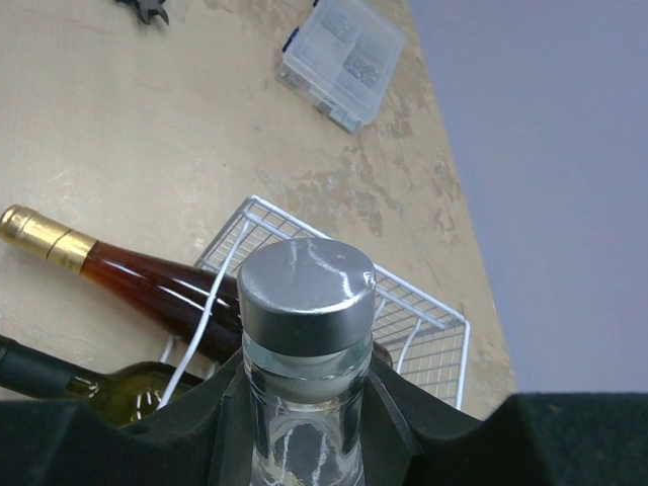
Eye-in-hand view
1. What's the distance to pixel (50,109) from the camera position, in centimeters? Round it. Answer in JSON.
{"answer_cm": 39}
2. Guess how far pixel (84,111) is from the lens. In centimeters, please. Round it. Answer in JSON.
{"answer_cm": 41}
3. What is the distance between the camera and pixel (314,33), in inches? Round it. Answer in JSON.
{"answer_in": 22}
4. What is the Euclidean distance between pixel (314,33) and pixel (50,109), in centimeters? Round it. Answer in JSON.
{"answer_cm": 32}
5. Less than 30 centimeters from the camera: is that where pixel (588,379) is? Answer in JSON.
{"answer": false}
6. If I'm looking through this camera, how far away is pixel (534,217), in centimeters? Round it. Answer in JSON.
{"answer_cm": 59}
